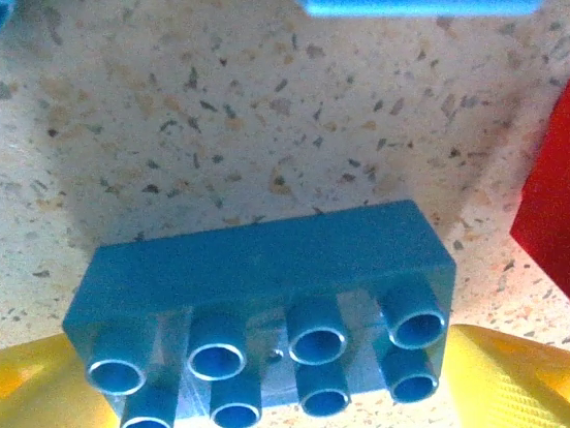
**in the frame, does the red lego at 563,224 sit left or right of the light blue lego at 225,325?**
right

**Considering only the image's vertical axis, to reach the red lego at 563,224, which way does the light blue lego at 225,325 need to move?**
up

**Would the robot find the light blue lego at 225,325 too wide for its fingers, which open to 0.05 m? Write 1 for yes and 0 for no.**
0

